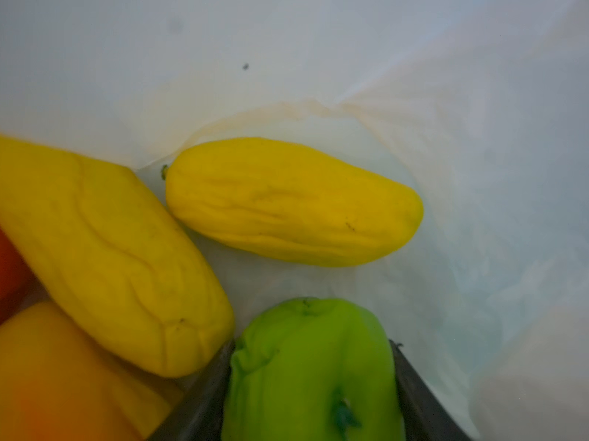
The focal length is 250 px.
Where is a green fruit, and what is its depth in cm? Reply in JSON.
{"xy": [312, 379], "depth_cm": 7.3}
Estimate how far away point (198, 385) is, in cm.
6.9
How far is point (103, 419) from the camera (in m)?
0.087
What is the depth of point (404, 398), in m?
0.070
